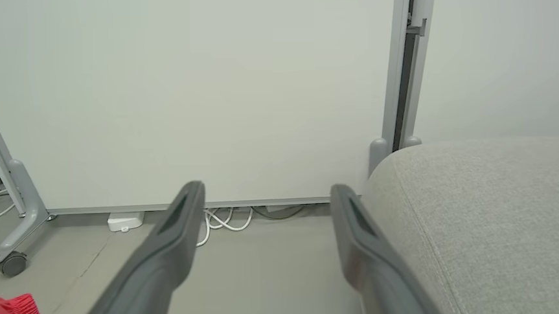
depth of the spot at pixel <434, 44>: 67 centimeters
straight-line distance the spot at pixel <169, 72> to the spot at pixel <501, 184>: 64 centimeters
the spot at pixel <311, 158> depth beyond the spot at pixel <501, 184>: 45 centimeters
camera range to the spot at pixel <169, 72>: 70 centimeters
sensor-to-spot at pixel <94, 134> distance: 78 centimeters
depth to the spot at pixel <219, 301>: 66 centimeters
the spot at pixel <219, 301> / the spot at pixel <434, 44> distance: 71 centimeters
